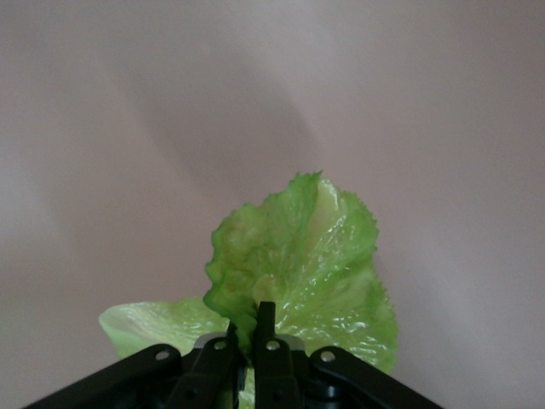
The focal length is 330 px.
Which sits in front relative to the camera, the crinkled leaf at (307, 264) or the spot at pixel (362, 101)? The crinkled leaf at (307, 264) is the nearer one.
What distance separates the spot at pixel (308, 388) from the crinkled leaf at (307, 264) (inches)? The distance is about 3.2 in.
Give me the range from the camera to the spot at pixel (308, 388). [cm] Roughly 10.9 cm from the viewpoint.
